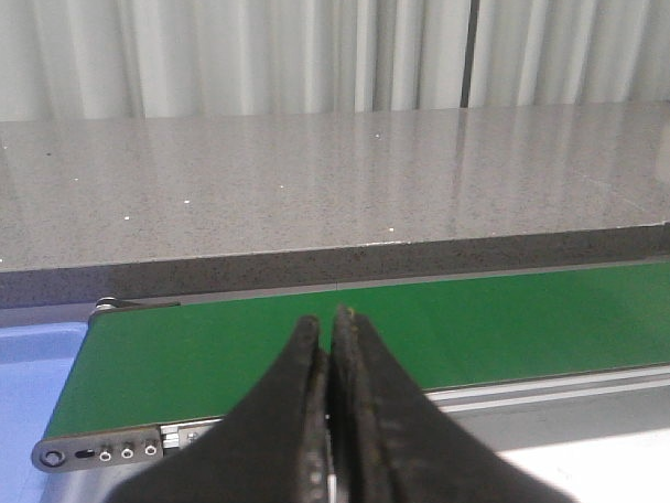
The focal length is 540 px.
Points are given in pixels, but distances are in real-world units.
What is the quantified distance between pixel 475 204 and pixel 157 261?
0.378 meters

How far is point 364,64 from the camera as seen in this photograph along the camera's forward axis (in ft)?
3.692

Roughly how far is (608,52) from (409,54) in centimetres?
47.8

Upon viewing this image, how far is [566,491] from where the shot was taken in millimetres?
418

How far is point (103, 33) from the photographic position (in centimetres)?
102.9

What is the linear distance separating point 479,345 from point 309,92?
0.816m

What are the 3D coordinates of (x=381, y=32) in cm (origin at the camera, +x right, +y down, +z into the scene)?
(9.9, -46.3, 113.2)

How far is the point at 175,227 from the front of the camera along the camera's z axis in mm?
609

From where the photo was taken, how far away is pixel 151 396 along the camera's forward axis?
0.402 metres

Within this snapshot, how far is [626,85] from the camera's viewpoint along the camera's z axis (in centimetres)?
126.5

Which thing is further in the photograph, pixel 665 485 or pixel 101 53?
pixel 101 53

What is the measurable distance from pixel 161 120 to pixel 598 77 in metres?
0.993

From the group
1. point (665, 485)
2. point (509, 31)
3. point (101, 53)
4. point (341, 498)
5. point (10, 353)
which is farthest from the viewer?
point (509, 31)

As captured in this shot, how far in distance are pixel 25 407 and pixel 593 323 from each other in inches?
19.78

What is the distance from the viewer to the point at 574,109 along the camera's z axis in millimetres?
1180

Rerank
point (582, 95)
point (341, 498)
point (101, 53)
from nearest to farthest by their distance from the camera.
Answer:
point (341, 498)
point (101, 53)
point (582, 95)

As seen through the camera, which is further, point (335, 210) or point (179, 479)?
point (335, 210)

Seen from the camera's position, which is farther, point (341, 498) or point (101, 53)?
point (101, 53)

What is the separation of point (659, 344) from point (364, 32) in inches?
33.68

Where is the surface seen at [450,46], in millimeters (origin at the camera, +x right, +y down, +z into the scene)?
(247, -439, 1149)

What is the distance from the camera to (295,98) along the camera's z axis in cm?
115.3

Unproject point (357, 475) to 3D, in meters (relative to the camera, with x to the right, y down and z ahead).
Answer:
(0.003, 0.032, 0.080)

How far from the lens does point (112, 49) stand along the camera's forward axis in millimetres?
1049
